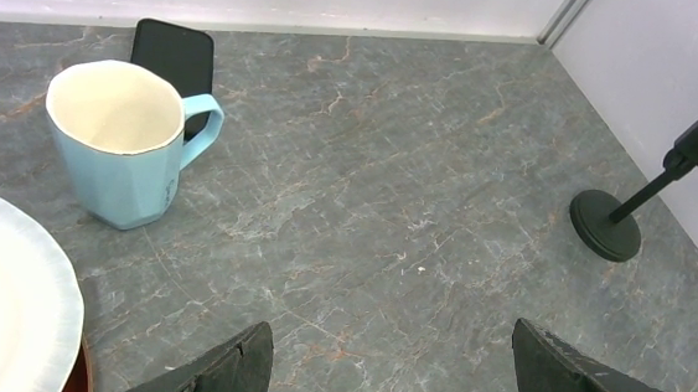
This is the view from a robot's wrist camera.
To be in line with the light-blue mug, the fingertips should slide 20.8 centimetres to the left.
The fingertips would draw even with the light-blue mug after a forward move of 23.8 centimetres.
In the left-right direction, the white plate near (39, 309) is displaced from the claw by 21.8 centimetres to the left.
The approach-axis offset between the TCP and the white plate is 8.9 centimetres.
